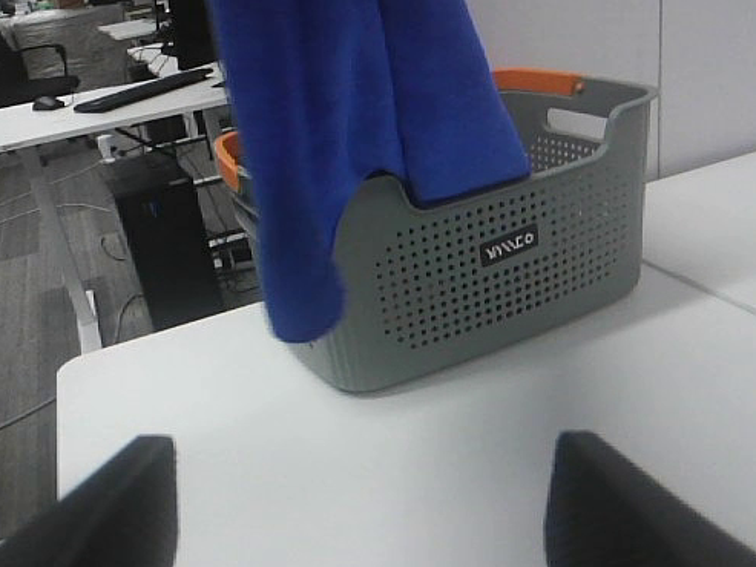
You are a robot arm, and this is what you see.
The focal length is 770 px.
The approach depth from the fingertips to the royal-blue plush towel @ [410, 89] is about 40.0 cm.
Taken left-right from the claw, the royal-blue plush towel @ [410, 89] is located 4.0 cm to the right.
